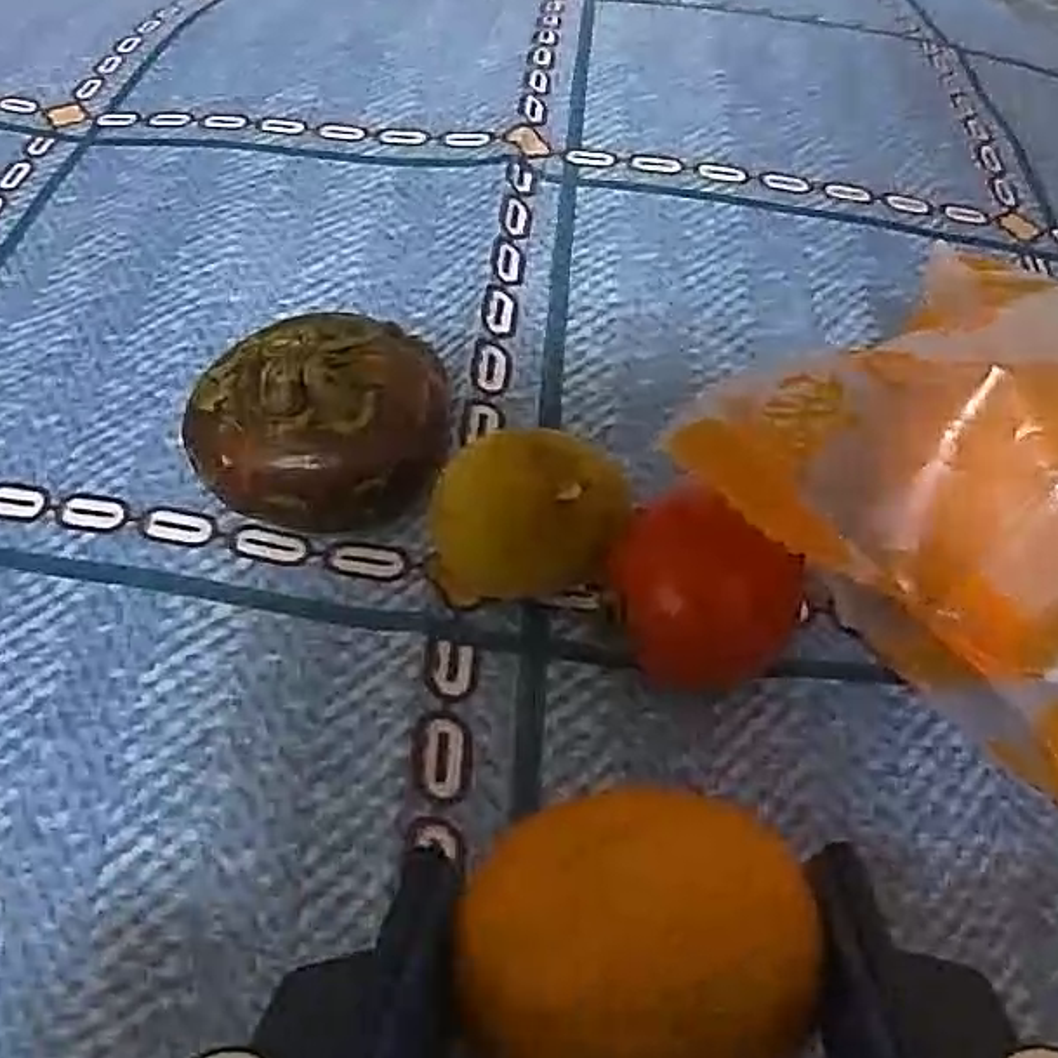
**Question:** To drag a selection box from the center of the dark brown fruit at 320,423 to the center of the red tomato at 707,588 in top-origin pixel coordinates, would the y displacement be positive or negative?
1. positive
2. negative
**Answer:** 1

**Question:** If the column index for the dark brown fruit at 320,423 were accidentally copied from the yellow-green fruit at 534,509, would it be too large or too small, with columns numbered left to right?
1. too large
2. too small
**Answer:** 1

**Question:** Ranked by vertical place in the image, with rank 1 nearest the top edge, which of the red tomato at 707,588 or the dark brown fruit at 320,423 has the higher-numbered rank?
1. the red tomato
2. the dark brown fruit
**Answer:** 1

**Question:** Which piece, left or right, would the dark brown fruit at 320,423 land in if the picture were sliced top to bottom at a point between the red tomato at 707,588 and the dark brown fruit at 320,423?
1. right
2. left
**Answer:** 2

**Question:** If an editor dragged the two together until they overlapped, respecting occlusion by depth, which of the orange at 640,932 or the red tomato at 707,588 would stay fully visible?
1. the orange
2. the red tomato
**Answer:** 1

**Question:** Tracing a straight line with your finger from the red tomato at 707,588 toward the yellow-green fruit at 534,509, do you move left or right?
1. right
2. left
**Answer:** 2

